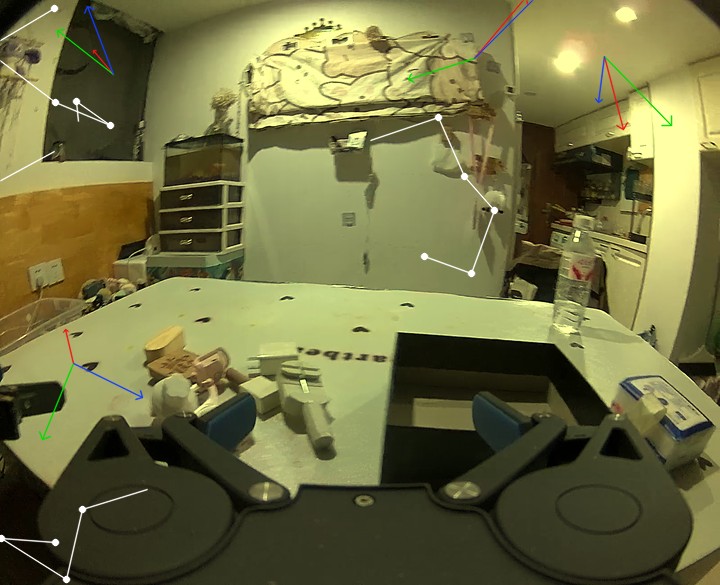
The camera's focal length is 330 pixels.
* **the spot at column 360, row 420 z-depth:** 32.6 cm
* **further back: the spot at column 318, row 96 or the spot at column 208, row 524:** the spot at column 318, row 96
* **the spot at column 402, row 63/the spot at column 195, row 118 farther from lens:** the spot at column 195, row 118
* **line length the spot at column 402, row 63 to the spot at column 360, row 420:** 131.7 cm
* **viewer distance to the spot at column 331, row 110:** 113.7 cm
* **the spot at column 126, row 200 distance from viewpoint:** 118.4 cm
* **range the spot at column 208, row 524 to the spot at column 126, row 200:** 165.9 cm
